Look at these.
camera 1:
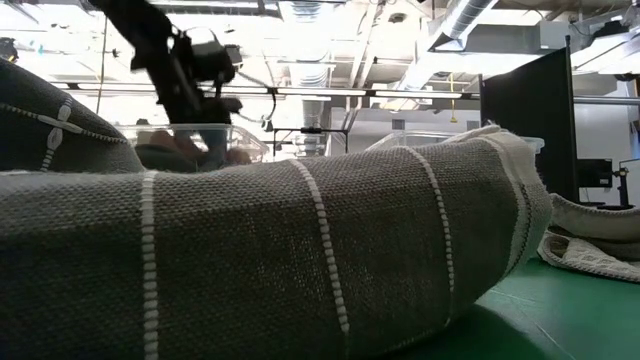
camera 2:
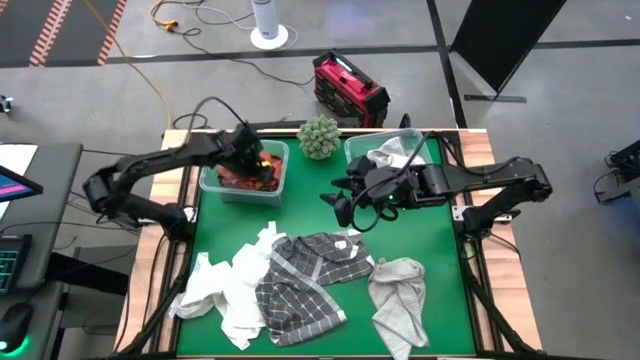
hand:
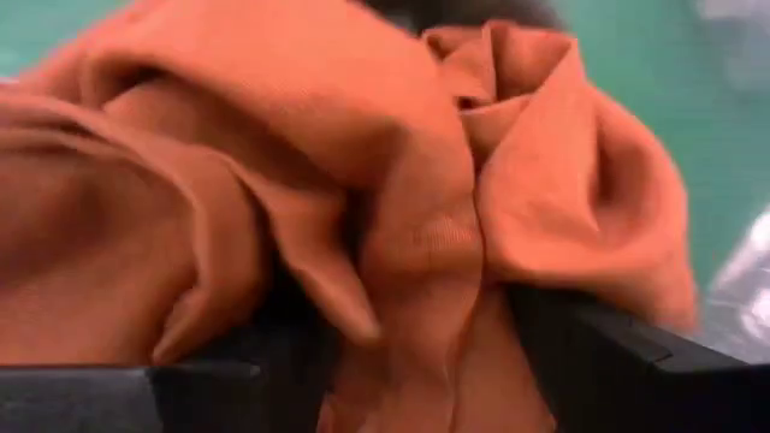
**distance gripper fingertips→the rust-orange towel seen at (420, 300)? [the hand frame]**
2.6 cm

